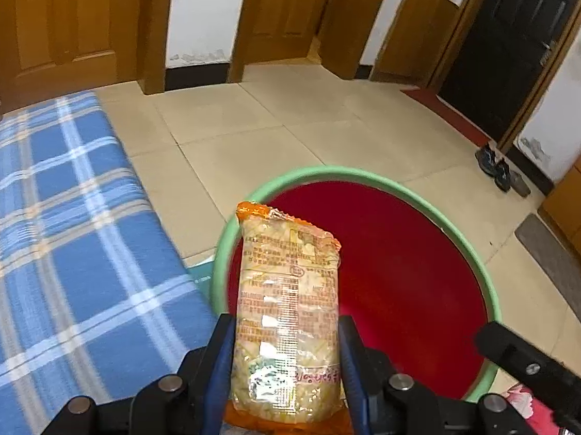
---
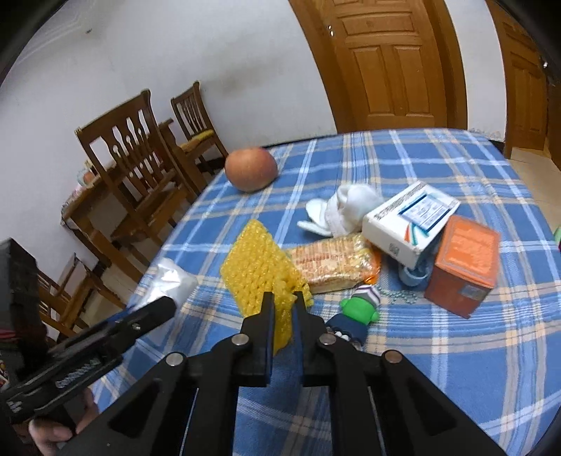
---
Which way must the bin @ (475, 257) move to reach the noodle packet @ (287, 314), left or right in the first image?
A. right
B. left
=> B
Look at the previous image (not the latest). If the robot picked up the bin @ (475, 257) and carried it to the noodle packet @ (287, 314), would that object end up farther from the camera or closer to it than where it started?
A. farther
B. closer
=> B
